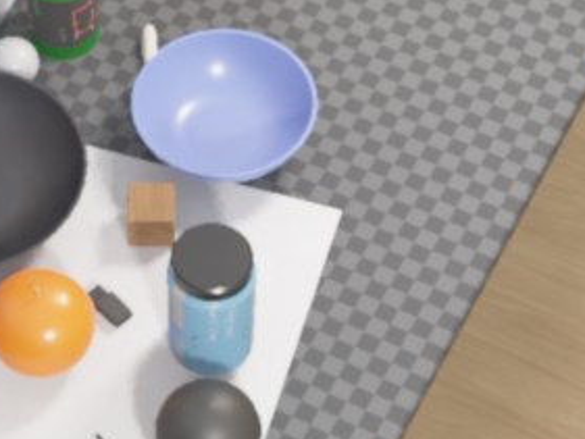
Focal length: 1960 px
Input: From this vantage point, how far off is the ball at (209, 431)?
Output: 1.29 metres
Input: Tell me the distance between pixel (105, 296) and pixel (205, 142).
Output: 0.16 metres
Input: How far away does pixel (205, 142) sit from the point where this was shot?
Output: 1.50 metres
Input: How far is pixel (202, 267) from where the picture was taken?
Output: 1.31 metres
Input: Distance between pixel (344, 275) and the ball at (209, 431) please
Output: 0.20 metres
